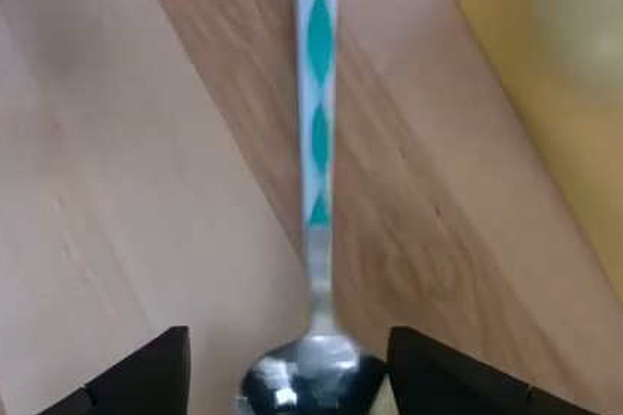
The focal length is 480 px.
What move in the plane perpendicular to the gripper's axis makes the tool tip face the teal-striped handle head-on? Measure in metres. The gripper is lined up with the teal-striped handle once it moves 0.008 m to the right and 0.048 m up.
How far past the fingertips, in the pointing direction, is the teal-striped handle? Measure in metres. Along where the gripper points, the separation between its tips and the teal-striped handle is 0.037 m.
